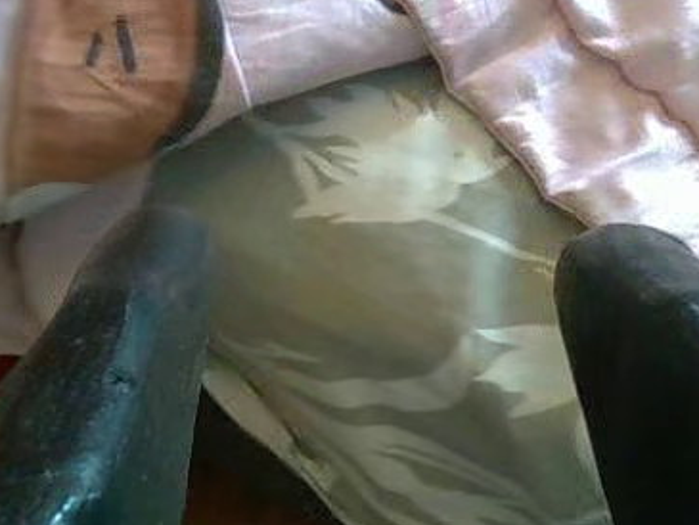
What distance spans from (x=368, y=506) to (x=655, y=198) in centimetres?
21.5

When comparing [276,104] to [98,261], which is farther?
[276,104]

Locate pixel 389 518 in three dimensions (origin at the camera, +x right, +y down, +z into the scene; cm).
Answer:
(1.9, 12.6, 39.0)

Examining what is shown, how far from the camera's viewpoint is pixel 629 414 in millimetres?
83

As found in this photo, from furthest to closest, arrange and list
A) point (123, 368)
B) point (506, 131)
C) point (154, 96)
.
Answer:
point (506, 131)
point (154, 96)
point (123, 368)

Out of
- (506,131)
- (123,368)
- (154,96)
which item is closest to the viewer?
(123,368)

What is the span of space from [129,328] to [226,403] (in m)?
0.36

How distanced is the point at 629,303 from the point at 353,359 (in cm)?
22.8

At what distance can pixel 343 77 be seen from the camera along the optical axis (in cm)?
28.1

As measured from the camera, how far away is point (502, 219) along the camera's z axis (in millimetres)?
276

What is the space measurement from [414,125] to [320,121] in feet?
0.11

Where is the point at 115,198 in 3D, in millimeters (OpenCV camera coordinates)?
(-87, -24, 282)

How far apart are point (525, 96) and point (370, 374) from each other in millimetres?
122

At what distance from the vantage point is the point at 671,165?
26.8cm

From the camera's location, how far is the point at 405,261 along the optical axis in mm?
281

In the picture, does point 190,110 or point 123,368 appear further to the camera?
point 190,110

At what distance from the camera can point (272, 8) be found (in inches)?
9.90

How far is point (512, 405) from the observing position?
0.28 meters

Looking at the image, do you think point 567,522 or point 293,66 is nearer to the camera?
point 293,66

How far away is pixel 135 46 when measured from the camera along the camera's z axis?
0.792 feet

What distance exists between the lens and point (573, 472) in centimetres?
28.8

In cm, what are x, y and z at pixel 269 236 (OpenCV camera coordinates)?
(-3.1, -1.0, 29.4)

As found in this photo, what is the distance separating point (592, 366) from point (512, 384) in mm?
191
